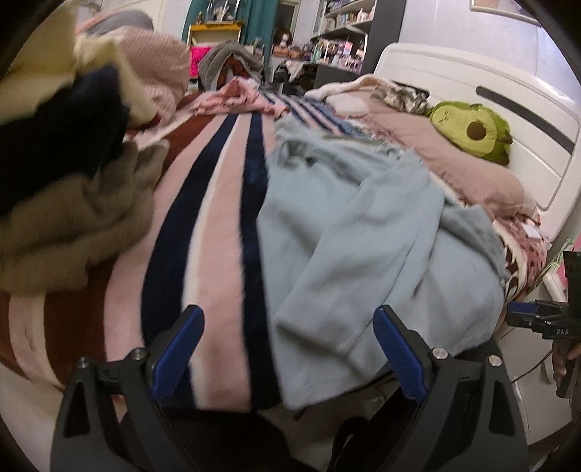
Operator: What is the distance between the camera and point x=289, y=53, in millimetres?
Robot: About 2099 mm.
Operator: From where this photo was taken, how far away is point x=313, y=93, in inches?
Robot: About 41.3 in.
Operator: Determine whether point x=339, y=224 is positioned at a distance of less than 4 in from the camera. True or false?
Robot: False.
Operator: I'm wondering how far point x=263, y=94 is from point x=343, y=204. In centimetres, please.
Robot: About 126.1 cm.
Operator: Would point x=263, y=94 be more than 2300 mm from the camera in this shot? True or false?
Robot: False.
